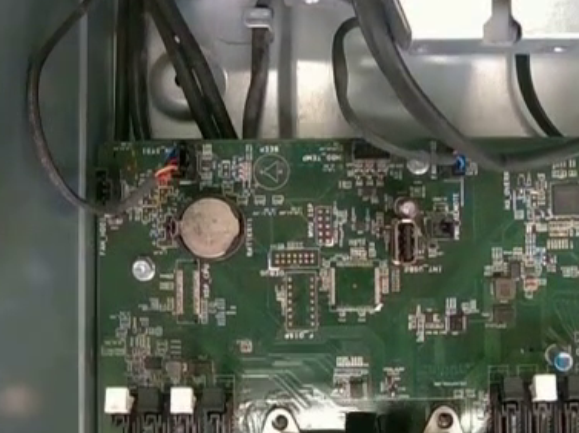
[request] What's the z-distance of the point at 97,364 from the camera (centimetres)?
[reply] Roughly 21.5 centimetres.
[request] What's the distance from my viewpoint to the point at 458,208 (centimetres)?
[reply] Roughly 20.6 centimetres.
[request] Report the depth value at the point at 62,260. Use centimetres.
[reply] Roughly 19.8 centimetres.
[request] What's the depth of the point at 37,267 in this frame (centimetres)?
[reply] Roughly 18.2 centimetres.
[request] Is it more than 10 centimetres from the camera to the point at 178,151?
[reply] Yes.
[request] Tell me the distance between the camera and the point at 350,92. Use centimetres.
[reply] Roughly 22.3 centimetres.
